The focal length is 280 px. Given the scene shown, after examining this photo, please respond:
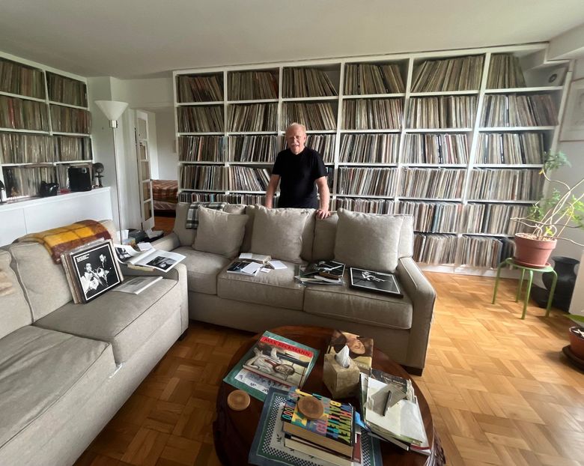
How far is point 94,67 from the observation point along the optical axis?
10.8 ft

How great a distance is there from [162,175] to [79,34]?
4.97m

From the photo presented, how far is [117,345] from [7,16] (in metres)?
2.73

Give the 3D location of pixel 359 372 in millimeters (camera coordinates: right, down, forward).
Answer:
(252, 520, 1054)

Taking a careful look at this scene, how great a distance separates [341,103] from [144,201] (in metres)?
3.21

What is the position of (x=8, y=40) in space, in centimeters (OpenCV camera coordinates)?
(-258, -175, 258)

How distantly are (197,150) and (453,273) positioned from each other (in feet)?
11.1

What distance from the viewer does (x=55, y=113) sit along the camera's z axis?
3348 millimetres

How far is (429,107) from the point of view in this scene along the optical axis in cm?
290

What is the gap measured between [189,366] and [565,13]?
140 inches

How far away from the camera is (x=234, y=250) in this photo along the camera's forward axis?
2.28 meters

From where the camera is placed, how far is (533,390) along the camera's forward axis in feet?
5.11

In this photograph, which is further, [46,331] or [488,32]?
[488,32]

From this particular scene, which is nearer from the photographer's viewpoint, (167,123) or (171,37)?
(171,37)

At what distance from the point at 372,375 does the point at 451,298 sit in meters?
1.93

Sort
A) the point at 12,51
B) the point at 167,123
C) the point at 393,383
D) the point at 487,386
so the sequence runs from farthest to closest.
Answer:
the point at 167,123
the point at 12,51
the point at 487,386
the point at 393,383

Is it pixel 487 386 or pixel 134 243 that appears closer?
pixel 487 386

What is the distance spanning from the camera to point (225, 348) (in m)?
1.84

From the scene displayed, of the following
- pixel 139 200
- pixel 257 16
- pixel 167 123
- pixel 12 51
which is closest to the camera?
pixel 257 16

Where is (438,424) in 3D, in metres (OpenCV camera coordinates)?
(0.69, 0.91, 1.34)

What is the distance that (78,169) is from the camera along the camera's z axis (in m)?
3.41

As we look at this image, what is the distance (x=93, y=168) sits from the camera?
3789mm

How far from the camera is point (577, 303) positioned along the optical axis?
7.24 ft
